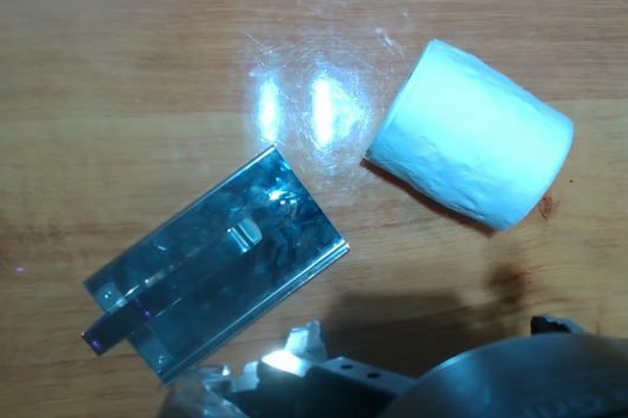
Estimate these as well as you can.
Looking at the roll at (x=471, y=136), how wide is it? 11.1 centimeters
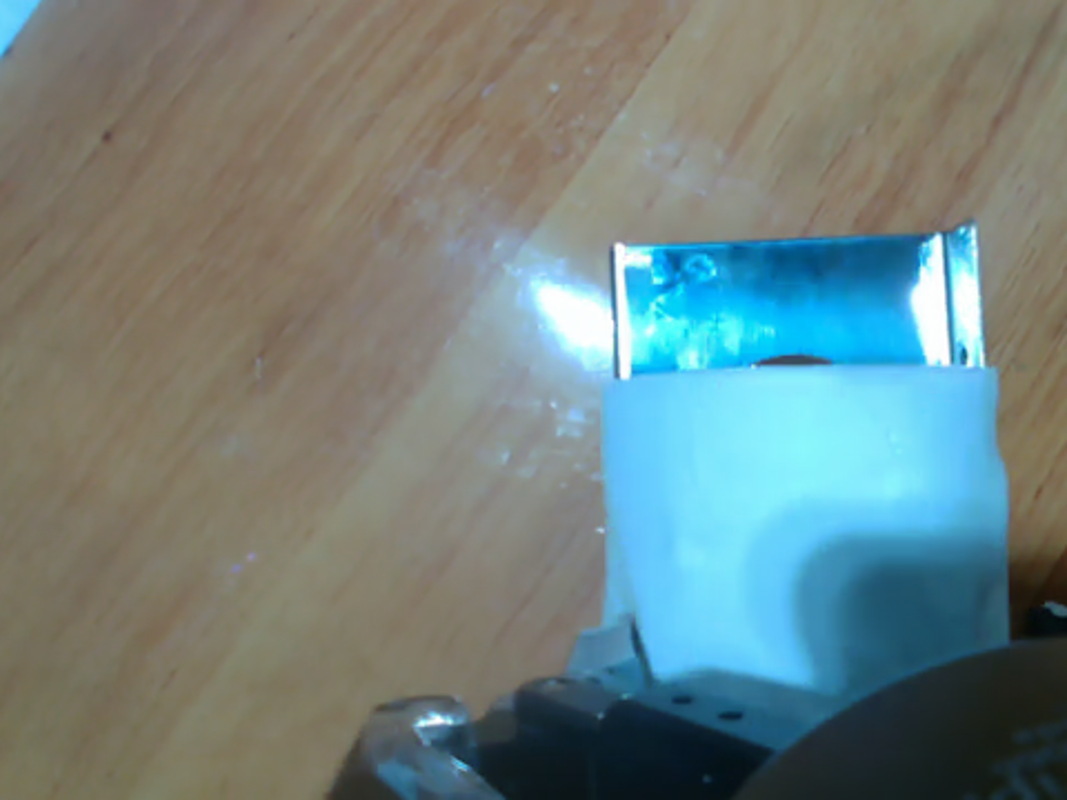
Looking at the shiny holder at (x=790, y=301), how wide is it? 3.2 centimeters
